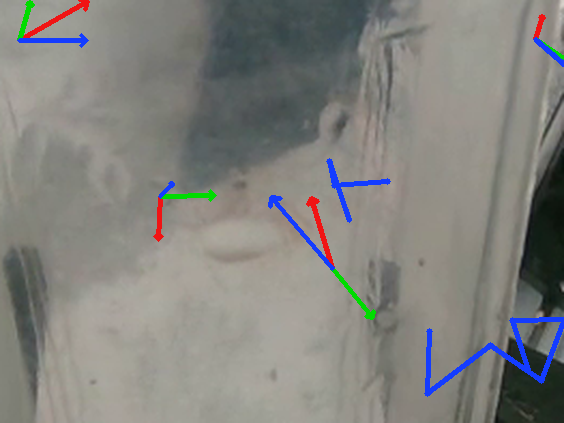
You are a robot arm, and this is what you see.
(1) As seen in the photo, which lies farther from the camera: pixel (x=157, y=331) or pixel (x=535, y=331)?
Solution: Pixel (x=535, y=331).
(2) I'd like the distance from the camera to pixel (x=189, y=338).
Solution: 0.059m.
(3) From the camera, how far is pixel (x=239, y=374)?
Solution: 0.059m.
